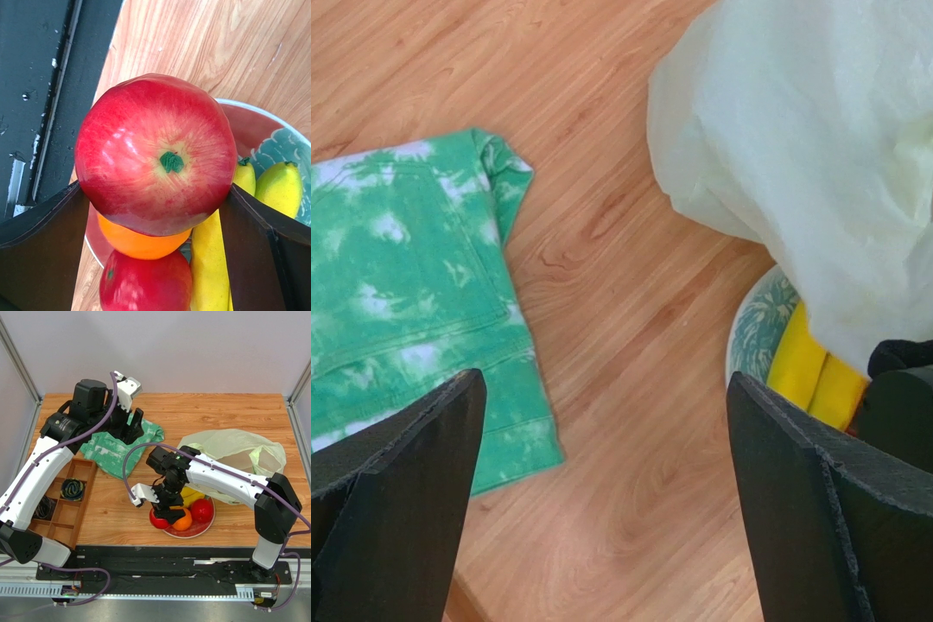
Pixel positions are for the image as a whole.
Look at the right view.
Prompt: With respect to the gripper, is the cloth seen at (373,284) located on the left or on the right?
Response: left

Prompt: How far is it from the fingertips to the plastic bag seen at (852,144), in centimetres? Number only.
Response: 24.1

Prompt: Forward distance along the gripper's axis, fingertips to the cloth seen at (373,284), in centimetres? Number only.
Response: 21.3

